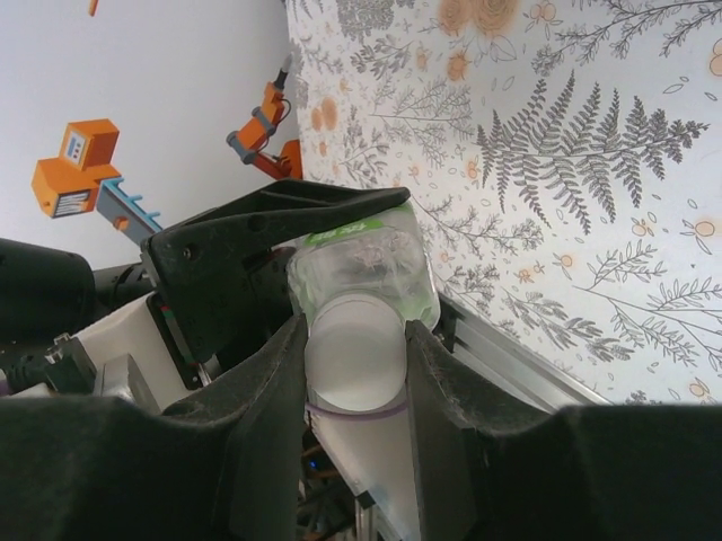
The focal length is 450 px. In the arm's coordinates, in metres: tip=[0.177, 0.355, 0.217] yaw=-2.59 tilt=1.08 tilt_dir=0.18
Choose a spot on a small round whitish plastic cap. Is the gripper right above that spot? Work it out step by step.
Small round whitish plastic cap: pixel (357, 340)
Going straight down, the gripper lands at: (690, 209)
Gap right in the image ≈ 0.014 m (as if seen from straight overhead; perspective puts the point's pixel left of the landing spot)
Gap up in the image ≈ 0.007 m (as if seen from straight overhead; perspective puts the point's pixel below the landing spot)
Image right, in the arm's axes = (cos(yaw), sin(yaw)) = (cos(-2.59), sin(-2.59)) = (-0.852, -0.524)
Image up, in the arm's axes = (-sin(yaw), cos(yaw)) = (0.524, -0.852)
Move = gap right * image right + gap up * image up = 0.014 * (-0.852, -0.524) + 0.007 * (0.524, -0.852) = (-0.008, -0.013) m
New position = tip + move = (0.177, 0.355) + (-0.008, -0.013) = (0.169, 0.342) m
Length of the move = sqrt((-0.008)^2 + (-0.013)^2) = 0.015 m
Lined up (within 0.02 m)? 0.015 < 0.02, so yes
